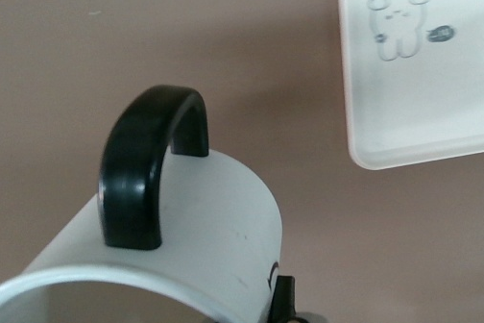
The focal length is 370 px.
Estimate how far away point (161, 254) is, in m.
0.108
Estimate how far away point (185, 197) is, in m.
0.131
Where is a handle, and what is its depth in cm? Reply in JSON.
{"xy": [168, 113], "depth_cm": 10.5}
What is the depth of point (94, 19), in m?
0.332
